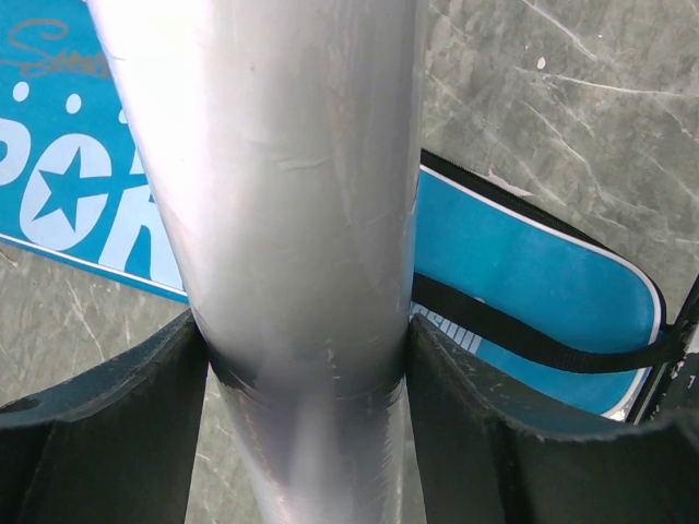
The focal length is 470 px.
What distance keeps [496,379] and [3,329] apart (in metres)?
0.471

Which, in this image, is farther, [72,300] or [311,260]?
[72,300]

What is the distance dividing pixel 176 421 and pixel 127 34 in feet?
0.269

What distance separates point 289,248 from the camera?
9.7 centimetres

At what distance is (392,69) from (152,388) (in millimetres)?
78

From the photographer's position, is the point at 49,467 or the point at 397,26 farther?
the point at 397,26

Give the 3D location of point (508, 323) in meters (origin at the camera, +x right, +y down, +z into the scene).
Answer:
(0.091, 0.035, 0.273)

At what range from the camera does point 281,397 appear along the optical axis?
0.120 m

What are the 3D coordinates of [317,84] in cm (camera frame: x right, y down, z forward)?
(-0.6, -3.1, 8.1)

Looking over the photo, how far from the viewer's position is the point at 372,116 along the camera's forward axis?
90mm

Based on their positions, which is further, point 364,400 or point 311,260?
point 364,400

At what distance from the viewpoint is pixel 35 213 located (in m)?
0.400

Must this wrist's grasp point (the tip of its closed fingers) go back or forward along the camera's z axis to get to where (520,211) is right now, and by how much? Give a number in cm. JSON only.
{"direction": "forward", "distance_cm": 14.6}

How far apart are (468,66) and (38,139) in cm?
37.4

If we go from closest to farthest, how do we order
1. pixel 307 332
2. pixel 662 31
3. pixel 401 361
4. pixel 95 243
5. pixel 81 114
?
pixel 307 332 < pixel 401 361 < pixel 662 31 < pixel 95 243 < pixel 81 114

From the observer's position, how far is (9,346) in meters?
0.408

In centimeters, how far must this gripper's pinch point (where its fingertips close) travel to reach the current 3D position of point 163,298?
26.2

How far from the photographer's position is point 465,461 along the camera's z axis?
0.281ft

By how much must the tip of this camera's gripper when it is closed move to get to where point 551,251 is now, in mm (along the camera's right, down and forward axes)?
(131, -25, 135)

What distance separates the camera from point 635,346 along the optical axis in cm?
26.3

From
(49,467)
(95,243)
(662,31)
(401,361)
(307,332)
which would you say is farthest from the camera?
(95,243)

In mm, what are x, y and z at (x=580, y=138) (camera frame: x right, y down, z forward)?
(147, -79, 305)

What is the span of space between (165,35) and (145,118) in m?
0.017

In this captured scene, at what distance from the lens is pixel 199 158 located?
0.286ft

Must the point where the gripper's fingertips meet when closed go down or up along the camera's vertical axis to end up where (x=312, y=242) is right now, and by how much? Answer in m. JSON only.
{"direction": "up", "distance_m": 0.022}

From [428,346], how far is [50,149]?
42.6 centimetres

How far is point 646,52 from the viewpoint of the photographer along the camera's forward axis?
0.302m
